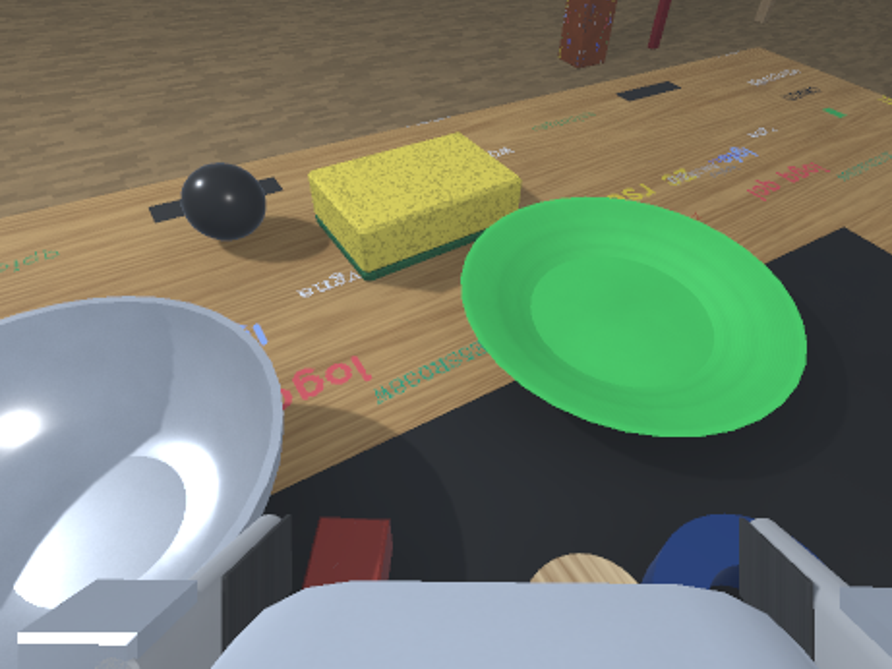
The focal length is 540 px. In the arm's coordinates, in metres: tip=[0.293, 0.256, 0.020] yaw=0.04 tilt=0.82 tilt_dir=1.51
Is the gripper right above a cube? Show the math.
Cube: at (349, 552)
Where the gripper would land if it went straight down: (491, 638)
Offset right in the picture ≈ -0.047 m
Offset up in the picture ≈ 0.016 m
Picture right, in the arm's axes = (cos(yaw), sin(yaw)) = (cos(0.04), sin(0.04)) = (0.999, 0.040)
Picture up, in the arm's axes = (-sin(yaw), cos(yaw)) = (-0.040, 0.999)
Move = offset right · picture right + offset up · picture up = -0.047 · (0.999, 0.040) + 0.016 · (-0.040, 0.999) = (-0.048, 0.014) m
New position = tip + move = (0.293, 0.256) + (-0.048, 0.014) = (0.245, 0.270) m
Length of the move = √((-0.048)² + 0.014²) = 0.050 m
Lined up (within 0.02 m)? 0.050 ≥ 0.02, so no
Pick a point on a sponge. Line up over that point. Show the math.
Sponge: at (411, 202)
Where the gripper would land if it went straight down: (491, 638)
Offset right in the picture ≈ -0.050 m
Offset up in the picture ≈ 0.195 m
Picture right, in the arm's axes = (cos(yaw), sin(yaw)) = (cos(0.04), sin(0.04)) = (0.999, 0.040)
Picture up, in the arm's axes = (-sin(yaw), cos(yaw)) = (-0.040, 0.999)
Move = offset right · picture right + offset up · picture up = -0.050 · (0.999, 0.040) + 0.195 · (-0.040, 0.999) = (-0.058, 0.193) m
New position = tip + move = (0.293, 0.256) + (-0.058, 0.193) = (0.235, 0.449) m
Length of the move = √((-0.058)² + 0.193²) = 0.202 m
Lined up before the move (within 0.02 m)? 0.202 ≥ 0.02, so no
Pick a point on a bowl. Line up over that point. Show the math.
Bowl: at (126, 447)
Where the gripper would land if it went straight down: (491, 638)
Offset right in the picture ≈ -0.143 m
Offset up in the picture ≈ 0.058 m
Picture right, in the arm's axes = (cos(yaw), sin(yaw)) = (cos(0.04), sin(0.04)) = (0.999, 0.040)
Picture up, in the arm's axes = (-sin(yaw), cos(yaw)) = (-0.040, 0.999)
Move = offset right · picture right + offset up · picture up = -0.143 · (0.999, 0.040) + 0.058 · (-0.040, 0.999) = (-0.145, 0.052) m
New position = tip + move = (0.293, 0.256) + (-0.145, 0.052) = (0.148, 0.308) m
Length of the move = √((-0.145)² + 0.052²) = 0.154 m
Lined up before the move (within 0.02 m)? 0.154 ≥ 0.02, so no
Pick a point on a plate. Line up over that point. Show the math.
Plate: at (633, 316)
Where the gripper would land if it went straight down: (491, 638)
Offset right in the picture ≈ 0.072 m
Offset up in the picture ≈ 0.149 m
Picture right, in the arm's axes = (cos(yaw), sin(yaw)) = (cos(0.04), sin(0.04)) = (0.999, 0.040)
Picture up, in the arm's axes = (-sin(yaw), cos(yaw)) = (-0.040, 0.999)
Move = offset right · picture right + offset up · picture up = 0.072 · (0.999, 0.040) + 0.149 · (-0.040, 0.999) = (0.066, 0.152) m
New position = tip + move = (0.293, 0.256) + (0.066, 0.152) = (0.359, 0.408) m
Length of the move = √(0.066² + 0.152²) = 0.166 m
Lined up before the move (within 0.02 m)? 0.166 ≥ 0.02, so no
